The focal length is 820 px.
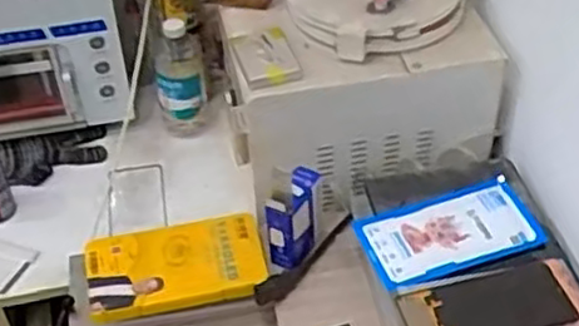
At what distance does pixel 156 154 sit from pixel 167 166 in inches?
1.02

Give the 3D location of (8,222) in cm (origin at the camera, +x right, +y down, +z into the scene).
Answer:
(-35.6, 7.5, 103.5)

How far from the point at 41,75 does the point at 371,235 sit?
519 mm

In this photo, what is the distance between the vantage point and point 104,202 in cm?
106.0

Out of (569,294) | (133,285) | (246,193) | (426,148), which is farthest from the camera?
(246,193)

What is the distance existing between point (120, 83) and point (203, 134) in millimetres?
133

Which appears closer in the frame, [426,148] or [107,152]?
[426,148]

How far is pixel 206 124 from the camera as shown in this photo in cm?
118.0

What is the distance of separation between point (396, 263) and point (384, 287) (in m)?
0.036

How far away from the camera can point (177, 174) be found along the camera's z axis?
1.121 m

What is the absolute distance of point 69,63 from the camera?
108.6cm

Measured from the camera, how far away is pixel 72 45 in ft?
3.504

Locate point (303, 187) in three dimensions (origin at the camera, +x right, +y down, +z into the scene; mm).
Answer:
(15, 26, 870)

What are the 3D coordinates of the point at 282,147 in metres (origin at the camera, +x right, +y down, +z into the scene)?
(-0.008, -0.018, 0.927)

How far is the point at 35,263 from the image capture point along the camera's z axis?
3.288 feet

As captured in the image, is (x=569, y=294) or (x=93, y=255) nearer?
(x=569, y=294)

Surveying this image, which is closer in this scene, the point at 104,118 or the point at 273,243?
the point at 273,243

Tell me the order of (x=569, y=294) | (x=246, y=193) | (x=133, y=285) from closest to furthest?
1. (x=569, y=294)
2. (x=133, y=285)
3. (x=246, y=193)

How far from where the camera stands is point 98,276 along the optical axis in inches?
34.49

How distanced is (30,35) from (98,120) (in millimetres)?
160

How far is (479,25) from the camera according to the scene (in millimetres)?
956

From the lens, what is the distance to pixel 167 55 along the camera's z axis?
1137 millimetres

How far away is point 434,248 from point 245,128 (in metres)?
0.243
